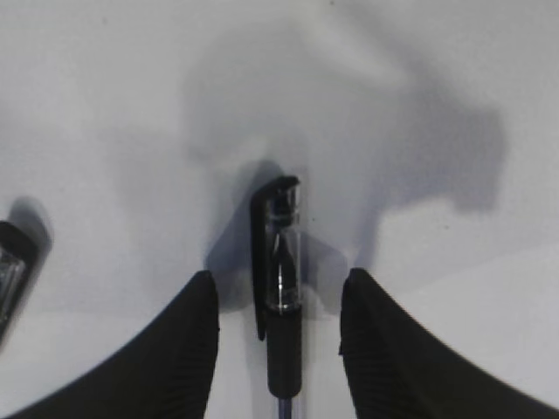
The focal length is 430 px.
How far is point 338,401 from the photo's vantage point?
0.464 feet

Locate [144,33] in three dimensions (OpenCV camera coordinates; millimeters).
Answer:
(-31, -36, 97)

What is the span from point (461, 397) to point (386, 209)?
0.057 metres

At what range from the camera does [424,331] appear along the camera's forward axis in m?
0.086

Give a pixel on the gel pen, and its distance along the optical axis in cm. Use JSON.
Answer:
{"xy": [281, 289], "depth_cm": 11.5}

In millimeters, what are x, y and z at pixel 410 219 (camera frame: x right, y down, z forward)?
(35, 7, 116)

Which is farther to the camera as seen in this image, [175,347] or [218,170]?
[218,170]

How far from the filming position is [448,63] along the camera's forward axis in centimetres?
10.0

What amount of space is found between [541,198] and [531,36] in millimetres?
42

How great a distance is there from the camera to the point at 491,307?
127mm

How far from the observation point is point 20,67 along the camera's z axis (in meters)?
0.100

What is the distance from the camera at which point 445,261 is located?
0.121m

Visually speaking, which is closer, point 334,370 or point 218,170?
point 218,170

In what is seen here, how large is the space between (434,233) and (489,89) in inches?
1.55

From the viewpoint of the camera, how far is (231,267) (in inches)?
4.78

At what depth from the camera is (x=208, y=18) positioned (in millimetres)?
96

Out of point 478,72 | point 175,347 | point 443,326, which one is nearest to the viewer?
point 175,347

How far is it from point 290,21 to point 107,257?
0.260 feet
